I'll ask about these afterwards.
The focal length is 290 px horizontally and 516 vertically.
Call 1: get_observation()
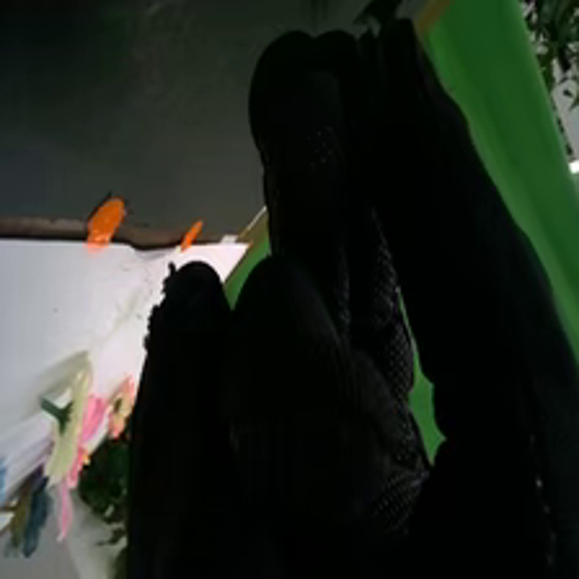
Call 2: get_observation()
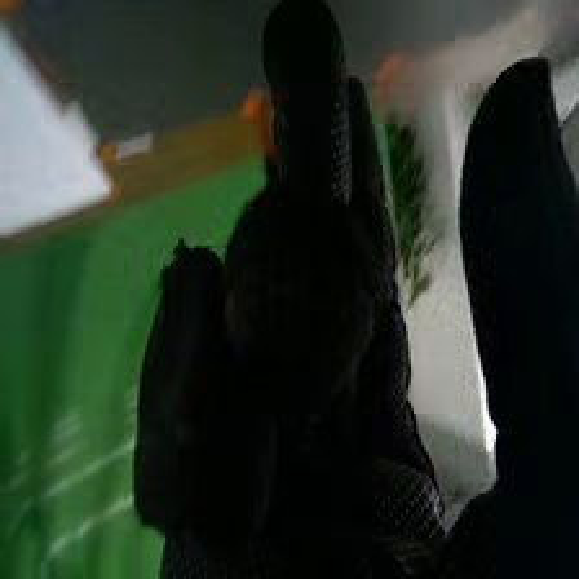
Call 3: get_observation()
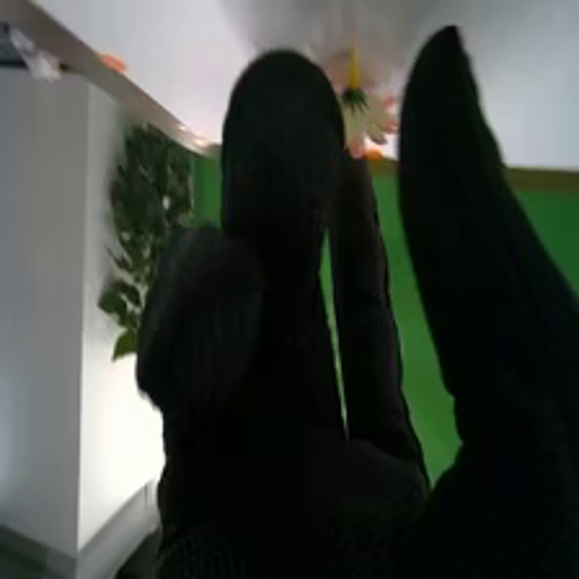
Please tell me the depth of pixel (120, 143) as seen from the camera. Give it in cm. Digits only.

275

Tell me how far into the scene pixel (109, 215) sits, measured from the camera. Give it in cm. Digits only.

271

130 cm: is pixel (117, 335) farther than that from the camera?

yes

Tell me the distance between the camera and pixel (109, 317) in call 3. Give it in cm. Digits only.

277

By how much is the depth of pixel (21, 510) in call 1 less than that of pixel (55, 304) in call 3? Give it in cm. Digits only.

232

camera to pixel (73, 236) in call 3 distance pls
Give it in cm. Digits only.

254

